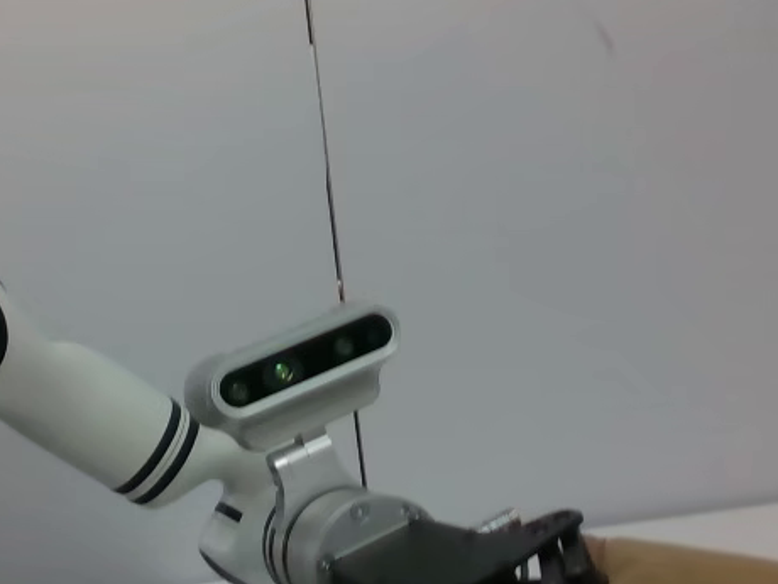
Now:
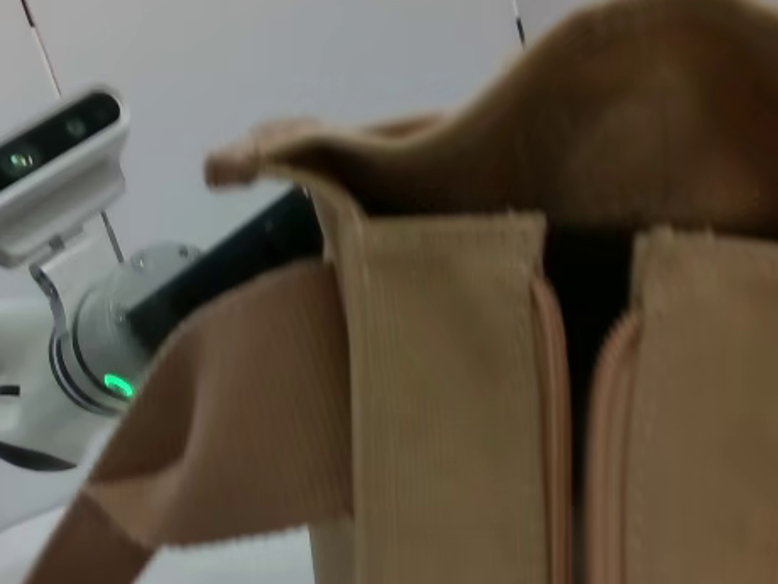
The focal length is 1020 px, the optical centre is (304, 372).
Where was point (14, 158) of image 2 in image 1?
[279, 366]
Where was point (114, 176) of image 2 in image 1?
[372, 386]
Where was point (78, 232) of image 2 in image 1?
[321, 434]
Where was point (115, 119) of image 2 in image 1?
[385, 343]
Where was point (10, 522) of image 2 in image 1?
[191, 582]
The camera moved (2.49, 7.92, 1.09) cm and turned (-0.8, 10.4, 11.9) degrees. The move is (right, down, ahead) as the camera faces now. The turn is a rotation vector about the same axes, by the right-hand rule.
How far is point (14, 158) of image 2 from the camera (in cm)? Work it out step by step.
Match in image 1: (279, 366)
Lens distortion: small
Without the rotation = (279, 366) rotated by (0.8, -10.4, -11.9) degrees = (90, 376)
Parallax in y = 376 − 158 = 218 px
Pixels from centre = 376 − 372 = 4 px
Depth = (focal length × move down − pixels from centre × move ahead) / parallax = (1020 × 7.92 − 4 × 1.09) / 218 = (8078.4 − 4.36) / 218 = 8074.04 / 218 = 37.0 cm
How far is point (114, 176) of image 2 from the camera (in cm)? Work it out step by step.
Match in image 1: (372, 386)
Lens distortion: small
Without the rotation = (372, 386) rotated by (0.8, -10.4, -11.9) degrees = (188, 377)
Parallax in y = 377 − 176 = 201 px
Pixels from centre = 377 − 372 = 5 px
Depth = (focal length × move down − pixels from centre × move ahead) / parallax = (1020 × 7.92 − 5 × 1.09) / 201 = (8078.4 − 5.45) / 201 = 8072.95 / 201 = 40.2 cm
